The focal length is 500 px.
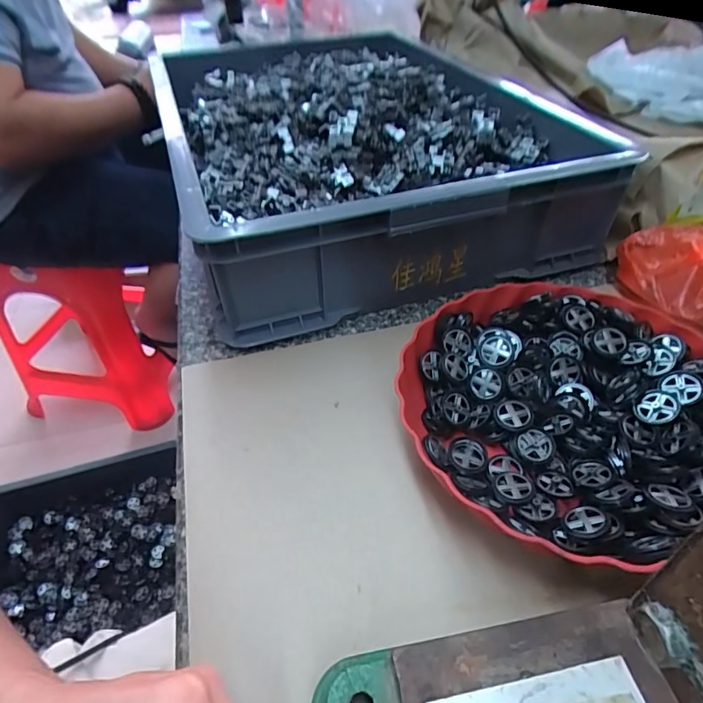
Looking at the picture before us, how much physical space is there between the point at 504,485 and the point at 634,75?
29.50 inches

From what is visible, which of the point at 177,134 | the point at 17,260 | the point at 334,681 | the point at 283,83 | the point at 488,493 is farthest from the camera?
the point at 17,260

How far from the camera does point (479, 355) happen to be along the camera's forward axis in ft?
1.326

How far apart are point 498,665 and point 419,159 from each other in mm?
506

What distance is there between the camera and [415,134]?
586 mm

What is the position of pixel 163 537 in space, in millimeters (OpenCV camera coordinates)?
(-380, 376, 1009)

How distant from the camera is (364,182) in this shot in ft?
1.857

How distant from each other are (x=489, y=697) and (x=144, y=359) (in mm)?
1157

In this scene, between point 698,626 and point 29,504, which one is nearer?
point 698,626

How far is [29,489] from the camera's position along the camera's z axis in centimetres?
105.7

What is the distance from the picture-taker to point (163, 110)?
1.860 ft

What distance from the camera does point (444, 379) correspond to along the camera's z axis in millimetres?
392

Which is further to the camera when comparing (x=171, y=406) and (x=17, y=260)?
(x=171, y=406)

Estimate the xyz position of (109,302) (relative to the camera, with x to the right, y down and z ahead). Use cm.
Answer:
(-52.4, -10.6, 108.0)

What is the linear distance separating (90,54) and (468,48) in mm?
729

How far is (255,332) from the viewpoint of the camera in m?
0.451

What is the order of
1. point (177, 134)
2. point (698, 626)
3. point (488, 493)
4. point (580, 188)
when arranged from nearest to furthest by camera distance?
1. point (698, 626)
2. point (488, 493)
3. point (580, 188)
4. point (177, 134)

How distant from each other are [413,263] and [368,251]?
0.186 ft

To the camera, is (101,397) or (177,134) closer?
(177,134)

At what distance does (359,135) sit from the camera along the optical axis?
59.1 cm

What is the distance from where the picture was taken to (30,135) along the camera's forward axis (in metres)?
0.763

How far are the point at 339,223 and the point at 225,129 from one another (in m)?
0.307

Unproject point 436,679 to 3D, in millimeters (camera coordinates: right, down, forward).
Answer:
(40, 153, 232)
